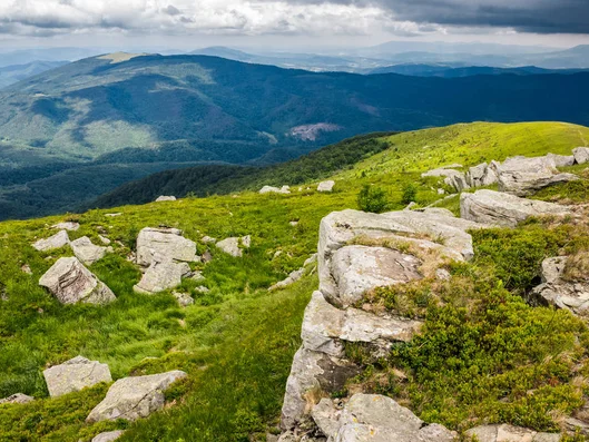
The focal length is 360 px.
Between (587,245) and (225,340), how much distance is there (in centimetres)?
1534

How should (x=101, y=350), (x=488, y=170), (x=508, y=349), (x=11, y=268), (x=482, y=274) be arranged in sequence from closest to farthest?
(x=508, y=349) < (x=482, y=274) < (x=101, y=350) < (x=11, y=268) < (x=488, y=170)

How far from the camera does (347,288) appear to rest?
37.0ft

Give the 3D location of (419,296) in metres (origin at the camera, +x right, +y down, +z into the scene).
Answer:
(3.64, 2.22, 10.76)

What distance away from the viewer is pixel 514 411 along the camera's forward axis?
7.63 meters

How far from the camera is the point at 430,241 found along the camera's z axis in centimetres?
1458

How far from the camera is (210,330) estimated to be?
755 inches

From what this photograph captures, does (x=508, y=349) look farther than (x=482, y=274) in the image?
No

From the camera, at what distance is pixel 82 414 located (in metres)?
12.3

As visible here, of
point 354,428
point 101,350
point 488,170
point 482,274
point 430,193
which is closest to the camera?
point 354,428

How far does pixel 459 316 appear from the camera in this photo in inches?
407

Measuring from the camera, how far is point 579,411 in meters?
7.65

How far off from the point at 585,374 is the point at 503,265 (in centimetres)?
523

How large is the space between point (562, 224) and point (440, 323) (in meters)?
10.6

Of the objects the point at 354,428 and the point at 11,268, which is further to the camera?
the point at 11,268

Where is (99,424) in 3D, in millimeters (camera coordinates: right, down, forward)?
(-6231, 6513, 11298)

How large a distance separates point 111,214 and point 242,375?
34.9 meters

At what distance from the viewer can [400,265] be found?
1239cm

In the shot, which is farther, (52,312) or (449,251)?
(52,312)

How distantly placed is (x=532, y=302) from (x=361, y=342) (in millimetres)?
6111

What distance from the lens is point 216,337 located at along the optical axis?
18.0 metres

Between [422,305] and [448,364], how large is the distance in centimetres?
173

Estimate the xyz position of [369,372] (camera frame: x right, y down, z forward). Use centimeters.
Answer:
(191, 391, 941)
